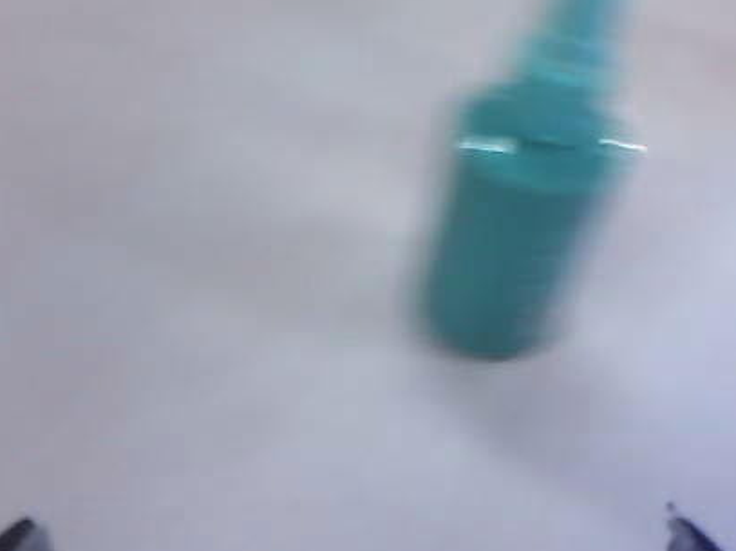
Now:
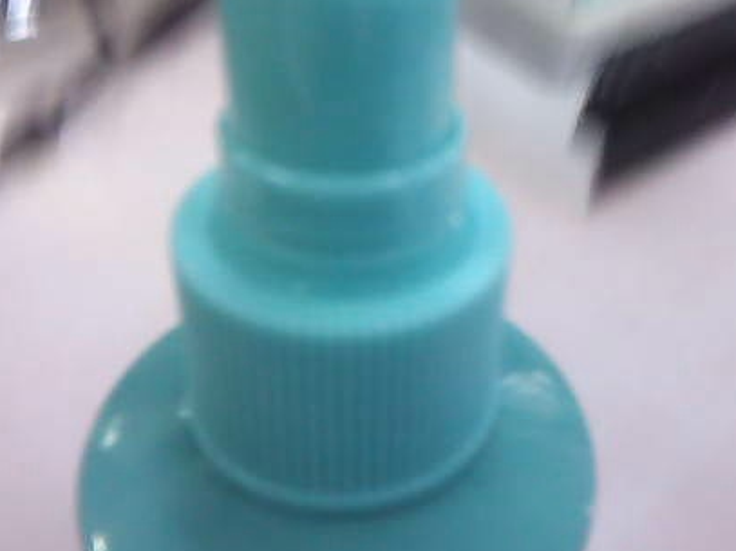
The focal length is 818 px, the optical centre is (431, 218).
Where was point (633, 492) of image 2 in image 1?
[384, 113]
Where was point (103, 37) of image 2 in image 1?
out of view
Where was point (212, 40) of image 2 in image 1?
out of view
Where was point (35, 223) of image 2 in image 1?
out of view
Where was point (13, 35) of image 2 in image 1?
out of view
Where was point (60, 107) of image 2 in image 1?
out of view
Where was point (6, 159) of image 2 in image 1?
out of view
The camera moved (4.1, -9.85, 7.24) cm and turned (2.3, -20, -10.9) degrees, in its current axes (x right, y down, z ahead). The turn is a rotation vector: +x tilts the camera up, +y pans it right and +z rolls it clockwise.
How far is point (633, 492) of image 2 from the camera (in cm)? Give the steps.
In image 1: (384, 113)
Lens distortion: small
Without the rotation = (384, 113) rotated by (-2.3, 20, 10.9) degrees = (693, 163)
Parallax in y = 163 − 492 = -329 px
Pixels from centre = 163 − 218 = -55 px
Depth = (focal length × move down − pixels from centre × move ahead) ÷ parallax = (818 × (-9.85) − (-55) × 7.24) ÷ (-329) = (-8057.3 − (-398.2)) ÷ (-329) = -7659.1 ÷ (-329) = 23.3 cm
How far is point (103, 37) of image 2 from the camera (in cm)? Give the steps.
In image 1: out of view, so can't triangulate
Depth ≈ 39.3 cm
